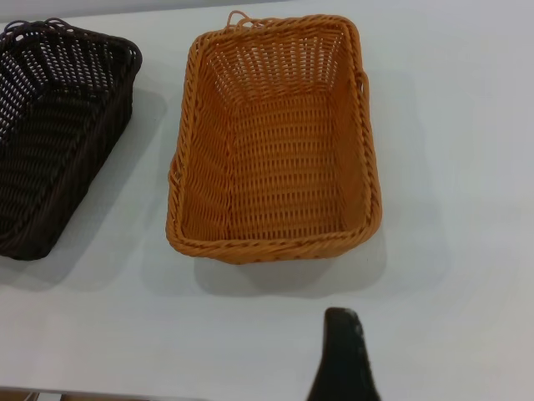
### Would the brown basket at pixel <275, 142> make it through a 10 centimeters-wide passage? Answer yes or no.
No

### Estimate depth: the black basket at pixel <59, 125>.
Roughly 64.1 centimeters.

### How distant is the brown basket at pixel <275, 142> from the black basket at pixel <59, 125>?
~27.8 centimeters

